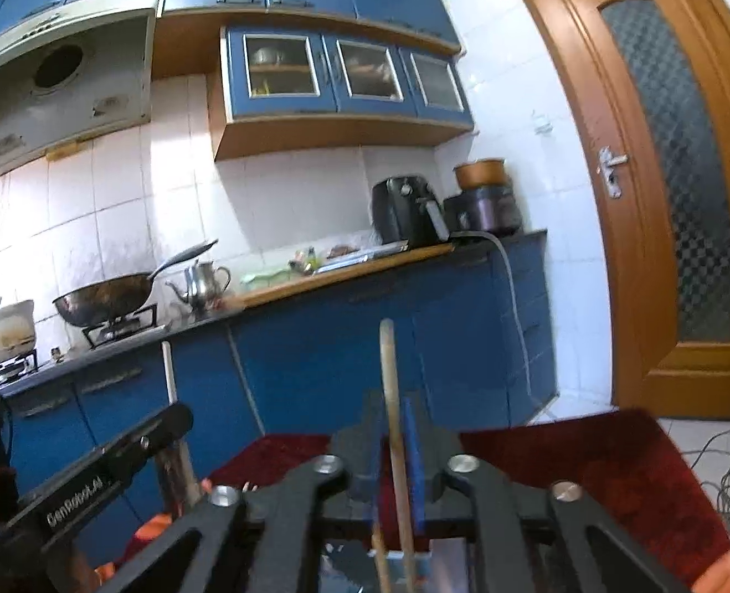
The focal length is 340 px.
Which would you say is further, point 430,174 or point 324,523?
point 430,174

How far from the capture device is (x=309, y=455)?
408mm

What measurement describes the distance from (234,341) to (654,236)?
1.29 meters

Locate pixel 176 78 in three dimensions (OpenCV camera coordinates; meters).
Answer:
(-0.764, -0.870, 0.995)

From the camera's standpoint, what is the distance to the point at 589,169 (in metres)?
1.00

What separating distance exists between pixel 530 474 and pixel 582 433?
0.09 m

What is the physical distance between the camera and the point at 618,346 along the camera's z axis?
101.4 cm

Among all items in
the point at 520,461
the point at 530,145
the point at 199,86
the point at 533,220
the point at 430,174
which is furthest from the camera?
the point at 430,174

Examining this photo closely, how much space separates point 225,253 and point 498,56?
55.84 inches

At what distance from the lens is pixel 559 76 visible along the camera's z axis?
945mm

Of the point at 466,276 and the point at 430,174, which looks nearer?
the point at 466,276

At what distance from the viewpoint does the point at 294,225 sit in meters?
1.27

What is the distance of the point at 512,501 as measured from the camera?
62 millimetres

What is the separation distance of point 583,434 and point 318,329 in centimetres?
59.5

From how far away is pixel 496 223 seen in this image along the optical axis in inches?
48.45

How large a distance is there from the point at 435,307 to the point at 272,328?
474mm

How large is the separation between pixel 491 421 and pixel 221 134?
1348 millimetres

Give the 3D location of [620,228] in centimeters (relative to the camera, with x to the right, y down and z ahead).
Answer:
(87.7, -25.1, 91.9)

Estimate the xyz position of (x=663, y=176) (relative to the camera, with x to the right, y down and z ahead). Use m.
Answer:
(0.966, -0.418, 0.741)

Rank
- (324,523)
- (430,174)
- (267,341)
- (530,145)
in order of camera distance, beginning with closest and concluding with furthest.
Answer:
(324,523), (267,341), (530,145), (430,174)

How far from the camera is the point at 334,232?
1.35m

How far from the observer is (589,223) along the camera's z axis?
3.585ft

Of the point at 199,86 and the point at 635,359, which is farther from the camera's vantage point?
the point at 199,86
